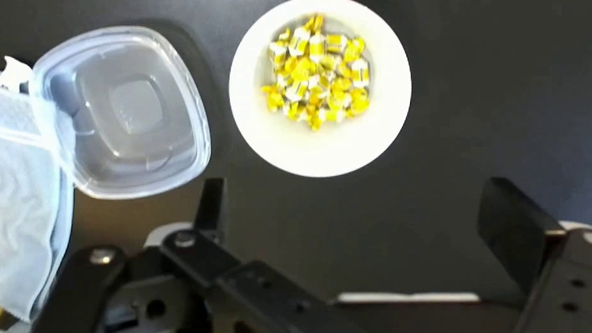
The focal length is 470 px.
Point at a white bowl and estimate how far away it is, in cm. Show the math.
Position in the image: (327, 153)
Opposite edges: (229, 86), (410, 86)
Size in the image = 410 − 229 = 181 px
Real size ≈ 16.0 cm
Distance from the camera = focal length × real size ÷ size in the image = 470 × 16.0 ÷ 181 = 41.5 cm
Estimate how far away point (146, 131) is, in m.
0.534
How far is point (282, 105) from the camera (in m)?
0.480
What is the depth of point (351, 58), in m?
0.453
